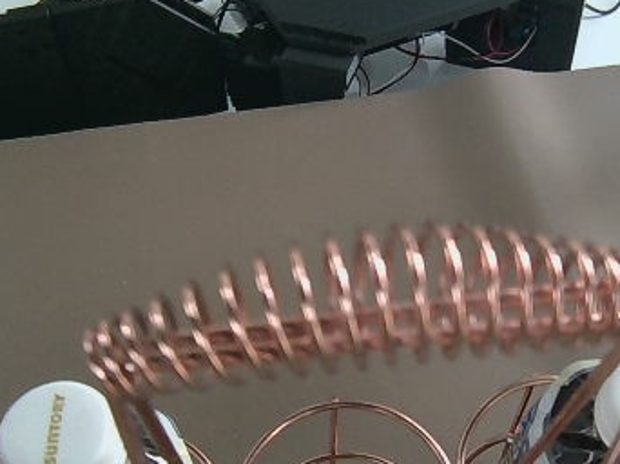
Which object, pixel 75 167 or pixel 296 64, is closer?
pixel 75 167

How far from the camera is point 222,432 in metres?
0.450

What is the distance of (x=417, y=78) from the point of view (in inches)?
27.88

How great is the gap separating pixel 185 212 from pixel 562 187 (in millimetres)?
245

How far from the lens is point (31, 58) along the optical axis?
608 mm

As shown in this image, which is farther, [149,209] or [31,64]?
[31,64]

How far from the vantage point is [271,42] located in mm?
642

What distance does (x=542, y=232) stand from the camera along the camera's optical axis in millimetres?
528

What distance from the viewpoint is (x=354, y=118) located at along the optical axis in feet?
1.932

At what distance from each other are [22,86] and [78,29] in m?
0.059

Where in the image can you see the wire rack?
(410, 292)

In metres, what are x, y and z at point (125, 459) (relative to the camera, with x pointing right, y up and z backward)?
(-0.051, -0.063, -0.236)

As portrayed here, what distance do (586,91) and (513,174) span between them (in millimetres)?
101

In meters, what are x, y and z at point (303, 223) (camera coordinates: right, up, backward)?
(-0.004, 0.005, -0.535)

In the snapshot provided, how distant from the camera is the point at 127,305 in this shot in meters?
0.501

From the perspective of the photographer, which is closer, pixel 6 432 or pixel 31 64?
pixel 6 432

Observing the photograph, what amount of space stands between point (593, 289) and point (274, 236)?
1.347 feet

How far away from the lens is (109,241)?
530 mm
